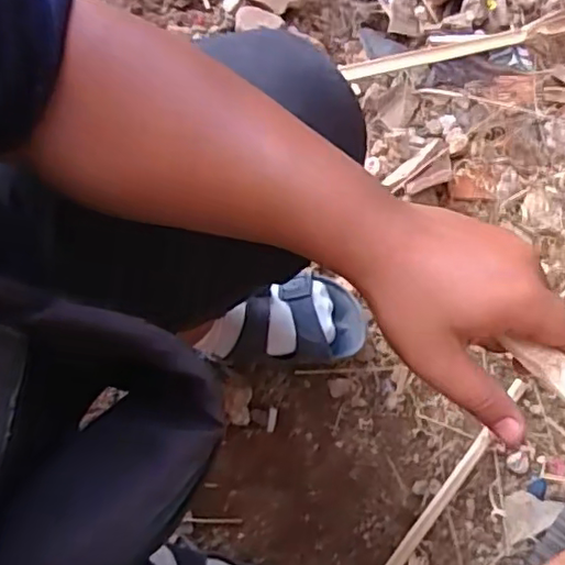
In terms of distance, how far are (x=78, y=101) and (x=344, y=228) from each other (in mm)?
157

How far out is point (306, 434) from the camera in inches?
30.66

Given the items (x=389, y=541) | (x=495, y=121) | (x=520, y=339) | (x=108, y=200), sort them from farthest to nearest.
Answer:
1. (x=495, y=121)
2. (x=389, y=541)
3. (x=108, y=200)
4. (x=520, y=339)

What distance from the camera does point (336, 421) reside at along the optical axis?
0.781m

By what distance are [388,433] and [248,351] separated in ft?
0.640

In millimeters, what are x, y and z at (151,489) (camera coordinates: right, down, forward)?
(-68, 109, 356)

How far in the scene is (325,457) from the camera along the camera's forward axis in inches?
30.36

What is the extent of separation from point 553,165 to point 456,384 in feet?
1.878

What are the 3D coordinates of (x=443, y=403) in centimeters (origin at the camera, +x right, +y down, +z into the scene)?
(19.7, 14.7, 77.9)

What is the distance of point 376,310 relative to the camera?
1.135ft

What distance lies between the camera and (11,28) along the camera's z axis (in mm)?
320

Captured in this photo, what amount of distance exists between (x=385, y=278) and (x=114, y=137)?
0.166m

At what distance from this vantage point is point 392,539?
0.736m

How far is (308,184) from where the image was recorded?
1.130 ft

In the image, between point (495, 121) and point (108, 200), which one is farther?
point (495, 121)

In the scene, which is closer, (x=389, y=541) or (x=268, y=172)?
(x=268, y=172)

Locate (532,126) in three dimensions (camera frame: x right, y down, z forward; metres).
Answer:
(0.329, -0.204, 0.813)

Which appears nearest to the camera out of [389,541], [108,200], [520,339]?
[520,339]

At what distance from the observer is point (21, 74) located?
13.43 inches

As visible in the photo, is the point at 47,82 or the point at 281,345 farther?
the point at 281,345

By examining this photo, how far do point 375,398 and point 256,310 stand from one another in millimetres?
184

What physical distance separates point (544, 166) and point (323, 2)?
1.329 feet

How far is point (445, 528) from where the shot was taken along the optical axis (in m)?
0.734
